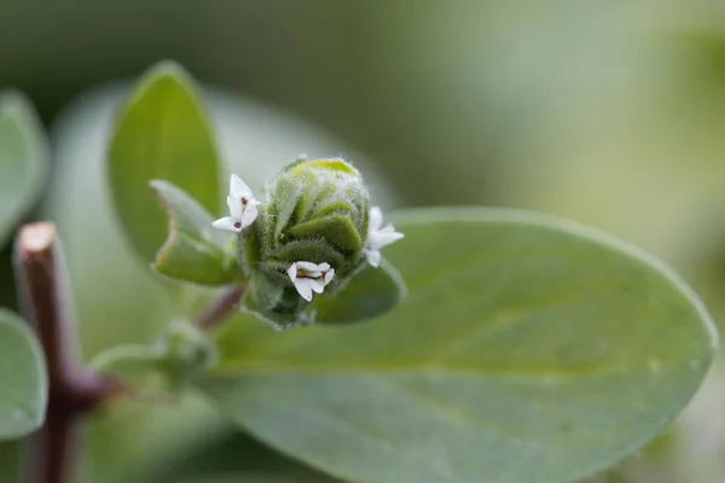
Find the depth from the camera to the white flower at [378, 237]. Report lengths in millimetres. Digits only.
133
